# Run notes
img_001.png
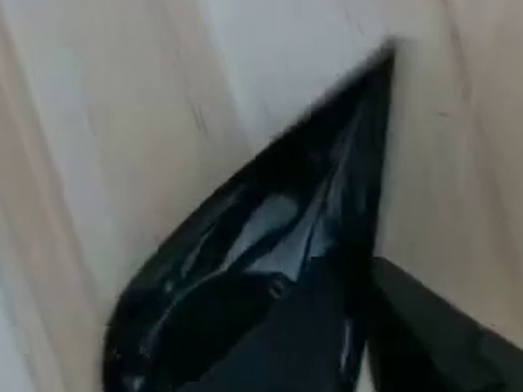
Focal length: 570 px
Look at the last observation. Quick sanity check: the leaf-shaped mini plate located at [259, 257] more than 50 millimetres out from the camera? yes
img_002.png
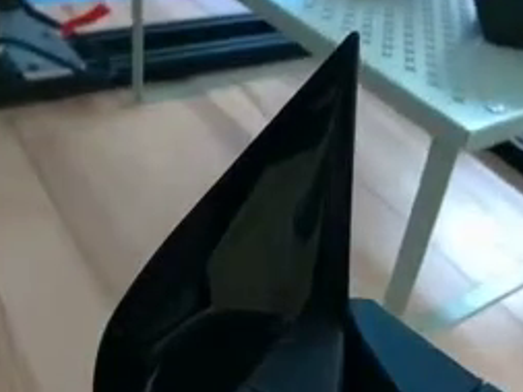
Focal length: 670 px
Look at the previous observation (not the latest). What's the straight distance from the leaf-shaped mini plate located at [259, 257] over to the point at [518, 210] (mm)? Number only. 48
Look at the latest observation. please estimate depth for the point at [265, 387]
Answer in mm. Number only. 73
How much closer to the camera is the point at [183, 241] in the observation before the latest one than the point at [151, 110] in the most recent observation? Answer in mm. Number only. 446
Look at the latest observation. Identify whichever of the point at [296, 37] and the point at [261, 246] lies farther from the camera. point at [296, 37]
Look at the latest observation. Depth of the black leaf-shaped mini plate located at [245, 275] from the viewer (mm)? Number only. 118
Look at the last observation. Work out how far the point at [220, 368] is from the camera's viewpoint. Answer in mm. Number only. 121
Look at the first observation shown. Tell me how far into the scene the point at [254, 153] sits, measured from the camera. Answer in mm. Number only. 111
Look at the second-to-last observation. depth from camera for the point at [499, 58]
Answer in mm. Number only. 94
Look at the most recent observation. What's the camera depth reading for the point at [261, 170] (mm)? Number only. 114
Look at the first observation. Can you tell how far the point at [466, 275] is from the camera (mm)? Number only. 102
